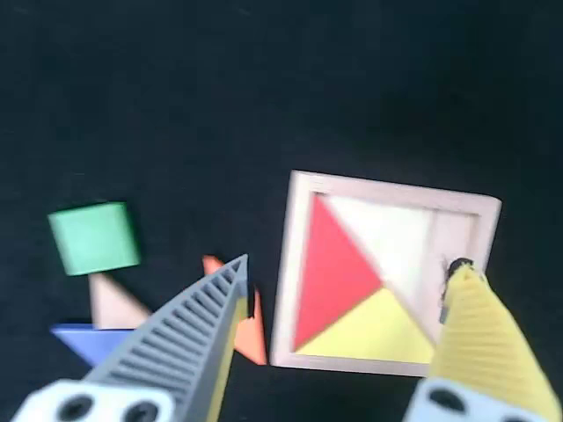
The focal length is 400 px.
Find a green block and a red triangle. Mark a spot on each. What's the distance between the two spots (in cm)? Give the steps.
Green block: pixel (92, 235), depth: about 21.0 cm
Red triangle: pixel (339, 277), depth: about 23.5 cm
Gap across the image: about 13.6 cm
Depth gap = 23.5 - 21.0 = 2.5 cm
Total distance = sqrt(gap across the image^2 + depth gap^2) = sqrt(13.6^2 + 2.5^2) = 13.8 cm
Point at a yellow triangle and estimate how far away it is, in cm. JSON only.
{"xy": [378, 330], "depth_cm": 24.6}
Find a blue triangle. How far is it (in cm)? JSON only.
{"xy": [91, 343], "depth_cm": 22.9}
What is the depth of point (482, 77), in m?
0.217
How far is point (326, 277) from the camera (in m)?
0.234
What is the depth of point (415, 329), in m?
0.248
